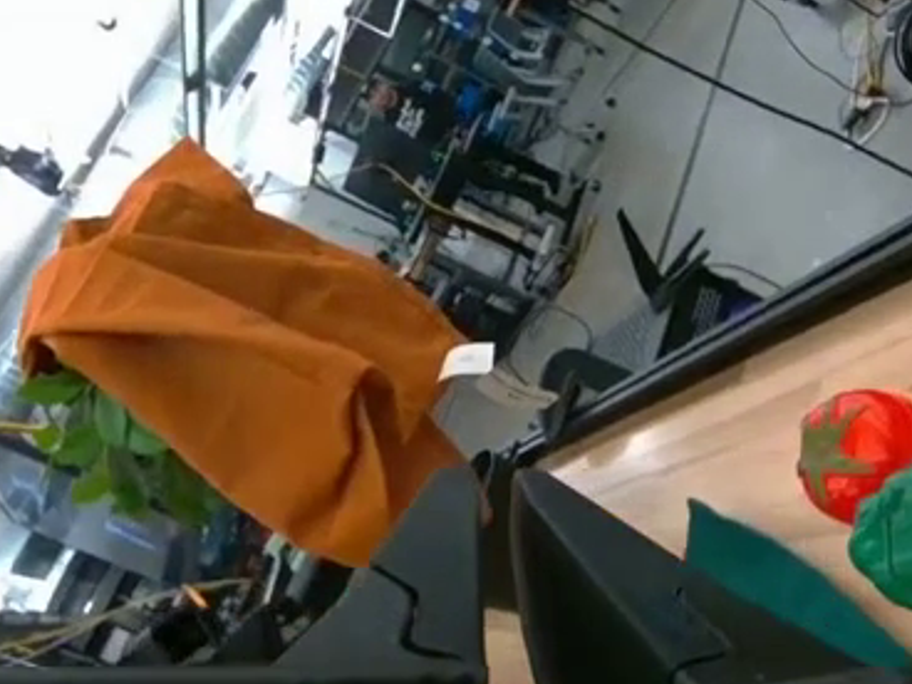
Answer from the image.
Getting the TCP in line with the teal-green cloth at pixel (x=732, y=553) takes 158 millimeters to the right and 178 millimeters down.
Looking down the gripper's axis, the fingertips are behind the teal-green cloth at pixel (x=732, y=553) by 257 millimeters.
